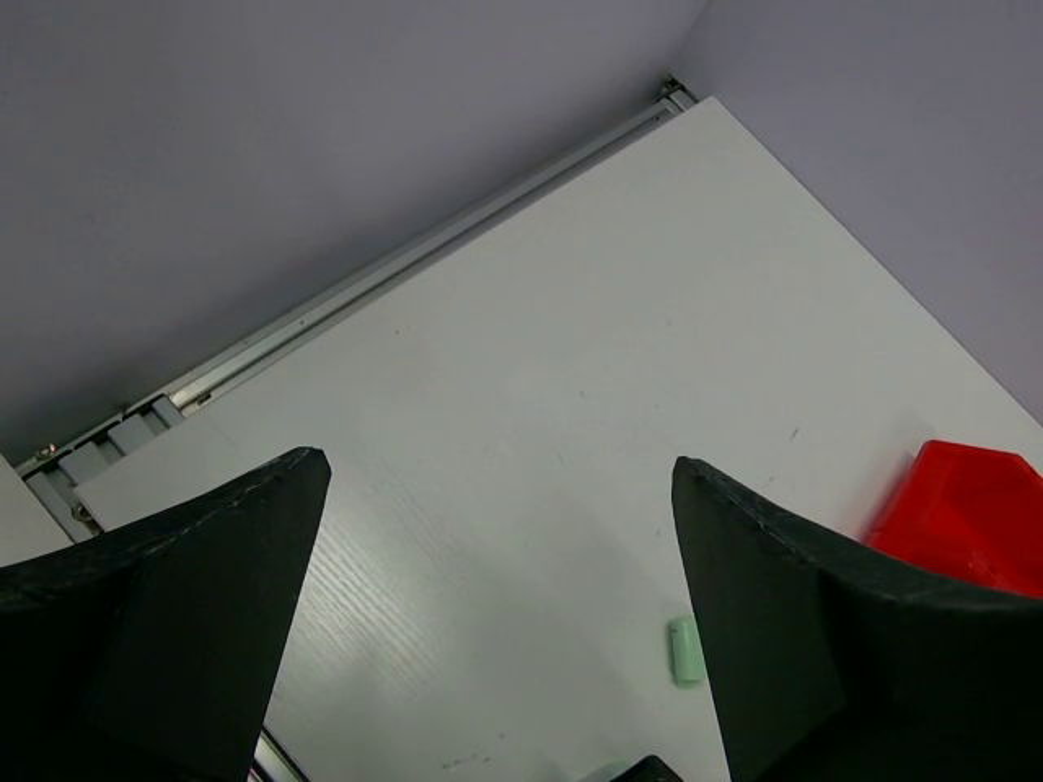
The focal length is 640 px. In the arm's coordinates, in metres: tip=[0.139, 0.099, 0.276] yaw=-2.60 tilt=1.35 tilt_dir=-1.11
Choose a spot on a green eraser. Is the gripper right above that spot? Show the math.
Green eraser: pixel (686, 650)
Going straight down, the gripper lands at: (357, 610)
Gap right in the picture ≈ 0.213 m
Gap up in the picture ≈ -0.016 m
Picture right, in the arm's axes = (cos(yaw), sin(yaw)) = (cos(-2.60), sin(-2.60)) = (-0.857, -0.516)
Picture up, in the arm's axes = (-sin(yaw), cos(yaw)) = (0.516, -0.857)
Move = gap right · picture right + gap up · picture up = 0.213 · (-0.857, -0.516) + (-0.016) · (0.516, -0.857) = (-0.191, -0.096) m
Target = tip + move = (0.139, 0.099) + (-0.191, -0.096) = (-0.052, 0.003) m
Distance to move = √((-0.191)² + (-0.096)²) = 0.214 m
Lined up (within 0.02 m)? 0.214 ≥ 0.02, so no
